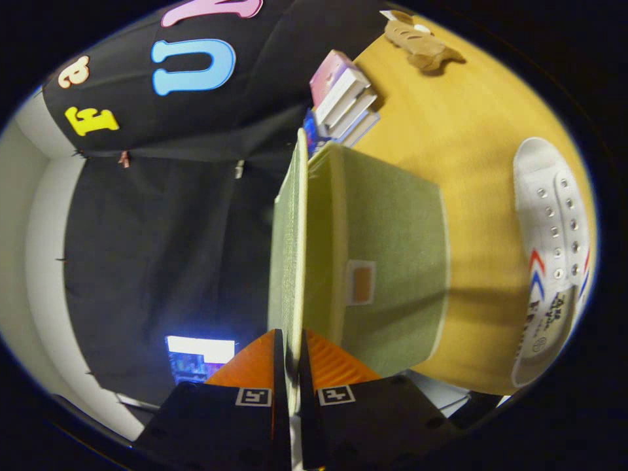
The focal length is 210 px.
dist the small label pocket at pixel 360,282 to the lit screen at pixel 200,358 in metres? Return JSON. -> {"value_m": 0.953}
From where this photo was taken, how far away is the small label pocket at pixel 360,282 in metres? Return JSON. -> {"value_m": 0.175}
Depth-wise, which is further back, the green fabric storage box at pixel 388,261 or the lit screen at pixel 200,358? Return JSON. -> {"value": "lit screen"}
